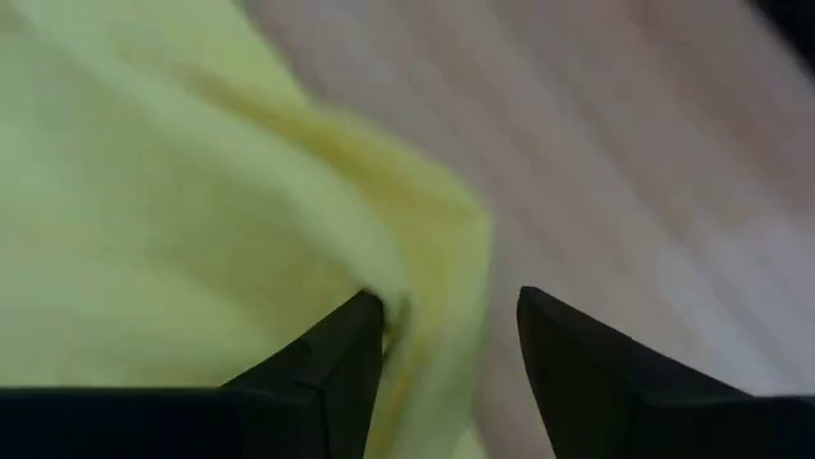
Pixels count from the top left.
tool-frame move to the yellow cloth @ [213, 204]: 0.076 m to the left, 0.016 m up and 0.036 m forward
